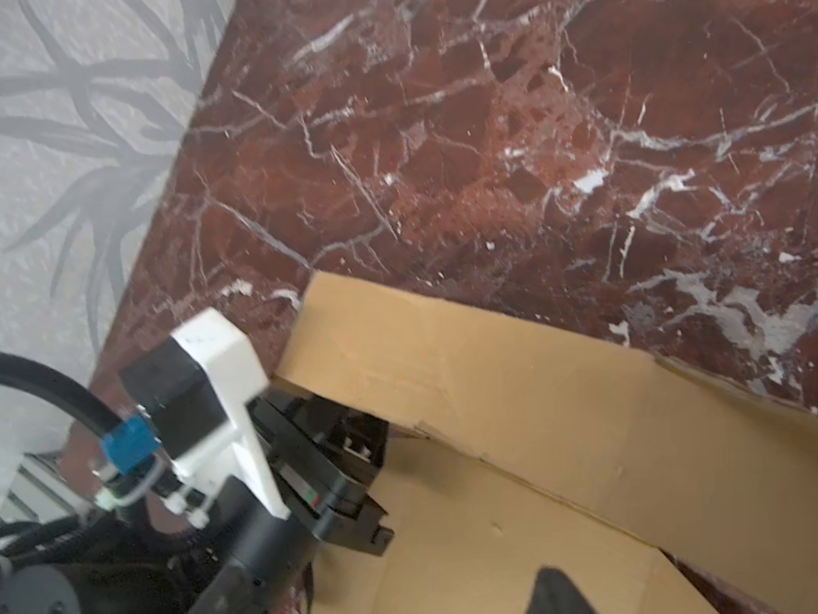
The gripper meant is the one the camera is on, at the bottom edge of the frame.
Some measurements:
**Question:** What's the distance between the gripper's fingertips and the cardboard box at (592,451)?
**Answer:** The gap between the jaw tips and the cardboard box is about 83 mm.

